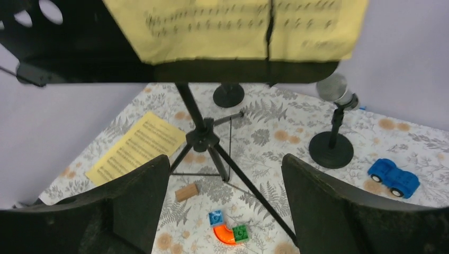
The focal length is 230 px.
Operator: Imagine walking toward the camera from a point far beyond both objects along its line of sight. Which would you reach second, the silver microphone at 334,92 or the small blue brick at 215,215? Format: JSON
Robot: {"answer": "the silver microphone"}
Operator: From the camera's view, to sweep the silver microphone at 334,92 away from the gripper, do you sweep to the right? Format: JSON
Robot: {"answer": "yes"}
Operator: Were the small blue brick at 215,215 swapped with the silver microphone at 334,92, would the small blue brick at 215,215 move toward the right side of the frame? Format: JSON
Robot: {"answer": "yes"}
